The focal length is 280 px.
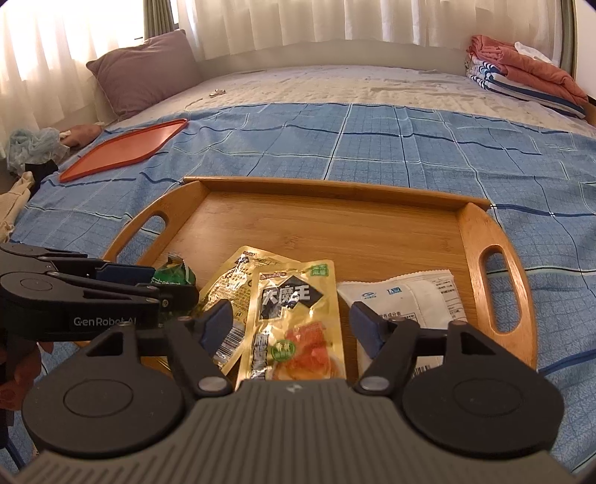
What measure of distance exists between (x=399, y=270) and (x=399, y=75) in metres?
1.132

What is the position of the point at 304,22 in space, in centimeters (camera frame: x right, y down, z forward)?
(4.6, -113.1, 113.1)

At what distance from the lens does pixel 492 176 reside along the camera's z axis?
12.84 inches

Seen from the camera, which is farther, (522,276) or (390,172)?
(390,172)

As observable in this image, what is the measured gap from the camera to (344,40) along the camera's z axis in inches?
45.52

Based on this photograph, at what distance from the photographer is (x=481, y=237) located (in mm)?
217

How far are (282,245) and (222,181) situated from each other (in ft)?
0.439

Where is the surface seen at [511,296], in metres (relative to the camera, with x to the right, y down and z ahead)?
(0.180, 0.049, 0.176)

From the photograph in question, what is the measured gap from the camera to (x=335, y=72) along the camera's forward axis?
3.562 feet

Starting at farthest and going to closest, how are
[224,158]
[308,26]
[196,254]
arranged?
[308,26] > [224,158] > [196,254]

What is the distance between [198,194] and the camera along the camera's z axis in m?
0.332

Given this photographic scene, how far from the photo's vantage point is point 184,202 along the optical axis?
31.2 cm

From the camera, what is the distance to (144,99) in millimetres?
1101

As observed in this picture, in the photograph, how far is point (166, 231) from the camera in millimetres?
281

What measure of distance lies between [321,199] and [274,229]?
2.61 inches

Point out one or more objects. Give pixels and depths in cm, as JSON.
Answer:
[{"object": "yellow packet", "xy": [224, 283], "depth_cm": 22.1}, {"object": "orange tray", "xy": [123, 149], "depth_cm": 60.3}, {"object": "white snack packet", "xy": [406, 298], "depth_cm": 16.7}]

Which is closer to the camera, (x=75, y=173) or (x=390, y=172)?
(x=390, y=172)

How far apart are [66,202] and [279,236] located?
1.607 feet
